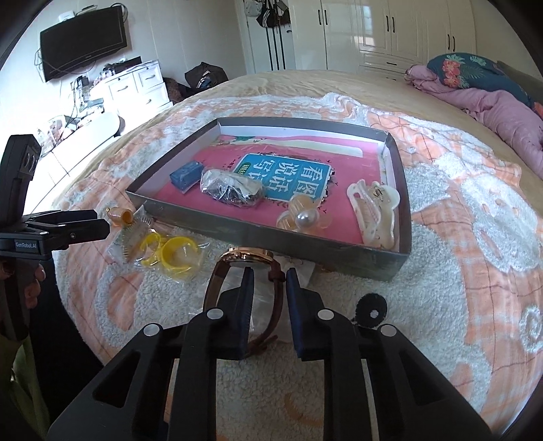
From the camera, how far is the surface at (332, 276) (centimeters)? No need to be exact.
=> 16 centimeters.
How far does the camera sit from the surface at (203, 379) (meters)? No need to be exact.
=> 0.04 meters.
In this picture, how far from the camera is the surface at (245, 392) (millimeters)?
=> 97 millimeters.
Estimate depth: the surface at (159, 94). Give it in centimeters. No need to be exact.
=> 127 centimeters.
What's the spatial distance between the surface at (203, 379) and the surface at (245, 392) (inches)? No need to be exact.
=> 3 inches.
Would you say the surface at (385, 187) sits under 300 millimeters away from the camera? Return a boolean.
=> True
